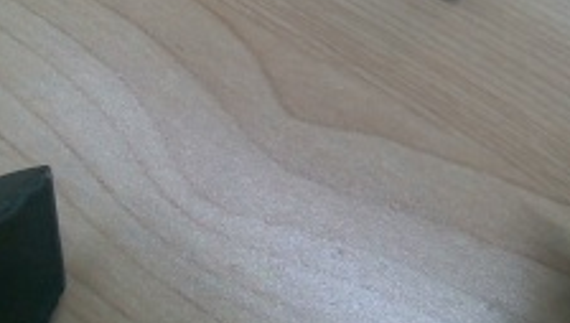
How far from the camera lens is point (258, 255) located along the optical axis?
0.100 metres

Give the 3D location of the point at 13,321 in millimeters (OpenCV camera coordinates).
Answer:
(-36, 21, 72)

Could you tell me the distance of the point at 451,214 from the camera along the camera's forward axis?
4.11 inches

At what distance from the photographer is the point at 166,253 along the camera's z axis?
0.326 feet

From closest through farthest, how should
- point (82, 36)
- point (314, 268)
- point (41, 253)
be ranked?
point (41, 253) → point (314, 268) → point (82, 36)

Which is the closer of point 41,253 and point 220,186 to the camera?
point 41,253

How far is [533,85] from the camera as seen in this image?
0.118 metres

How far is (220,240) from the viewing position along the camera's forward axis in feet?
0.331

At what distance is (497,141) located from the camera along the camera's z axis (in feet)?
0.367

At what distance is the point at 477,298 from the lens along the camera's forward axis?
0.098 m

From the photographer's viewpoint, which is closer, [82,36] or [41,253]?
[41,253]

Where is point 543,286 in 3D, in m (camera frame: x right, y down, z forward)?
(0.046, 0.022, 0.099)

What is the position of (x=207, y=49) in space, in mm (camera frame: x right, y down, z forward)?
(-17, -24, 120)

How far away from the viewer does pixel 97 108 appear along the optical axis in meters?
0.113

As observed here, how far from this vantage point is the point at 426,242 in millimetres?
102

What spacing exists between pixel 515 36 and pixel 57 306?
0.358ft

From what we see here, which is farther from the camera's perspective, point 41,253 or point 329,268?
point 329,268

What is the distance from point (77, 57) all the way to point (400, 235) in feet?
0.253

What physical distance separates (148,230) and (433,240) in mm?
52

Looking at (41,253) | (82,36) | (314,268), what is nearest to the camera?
(41,253)

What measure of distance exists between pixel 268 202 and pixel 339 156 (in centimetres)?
1.7

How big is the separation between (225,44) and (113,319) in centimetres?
6.1
